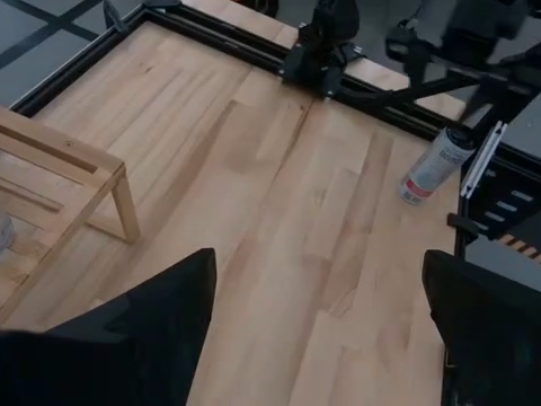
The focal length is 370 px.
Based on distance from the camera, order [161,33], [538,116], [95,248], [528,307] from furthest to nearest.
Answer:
[538,116], [161,33], [95,248], [528,307]

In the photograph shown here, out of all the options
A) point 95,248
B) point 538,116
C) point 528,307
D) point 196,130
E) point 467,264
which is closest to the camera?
point 528,307

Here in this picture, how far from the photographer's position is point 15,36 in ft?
6.301

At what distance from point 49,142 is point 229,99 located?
0.382 meters

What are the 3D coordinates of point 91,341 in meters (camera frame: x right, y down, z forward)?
(-0.025, 0.019, 0.052)

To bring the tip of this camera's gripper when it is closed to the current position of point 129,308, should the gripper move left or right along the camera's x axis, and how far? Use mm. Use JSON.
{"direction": "left", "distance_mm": 43}

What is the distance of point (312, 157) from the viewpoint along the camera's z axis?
668mm

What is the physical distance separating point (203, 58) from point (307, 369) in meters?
0.616

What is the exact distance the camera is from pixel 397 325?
20.73 inches

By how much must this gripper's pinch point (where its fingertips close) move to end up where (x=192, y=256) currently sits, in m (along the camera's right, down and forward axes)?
(-0.038, -0.006, -0.011)

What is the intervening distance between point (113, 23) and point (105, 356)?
0.821 m

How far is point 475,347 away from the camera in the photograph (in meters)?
0.080

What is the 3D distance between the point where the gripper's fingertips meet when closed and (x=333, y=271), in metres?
0.460

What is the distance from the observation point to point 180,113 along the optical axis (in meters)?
0.666

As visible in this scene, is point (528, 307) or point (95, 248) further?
point (95, 248)

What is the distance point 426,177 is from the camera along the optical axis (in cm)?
60.1

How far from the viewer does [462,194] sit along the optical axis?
2.270 feet

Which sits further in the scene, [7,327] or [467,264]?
[7,327]

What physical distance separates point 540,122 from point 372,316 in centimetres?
244.7

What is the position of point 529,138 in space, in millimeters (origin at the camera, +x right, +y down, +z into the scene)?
(1592, -399, 2134)

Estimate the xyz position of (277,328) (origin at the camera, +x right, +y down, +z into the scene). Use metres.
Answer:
(0.011, 0.171, 0.493)

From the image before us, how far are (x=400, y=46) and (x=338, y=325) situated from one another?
14.83 inches

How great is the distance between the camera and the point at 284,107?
0.725 m

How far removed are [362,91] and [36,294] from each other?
0.684 meters

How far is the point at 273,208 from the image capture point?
59.3cm

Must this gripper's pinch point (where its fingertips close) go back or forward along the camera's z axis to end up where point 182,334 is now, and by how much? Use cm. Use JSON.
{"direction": "back", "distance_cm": 2.8}

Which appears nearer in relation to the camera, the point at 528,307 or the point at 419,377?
the point at 528,307
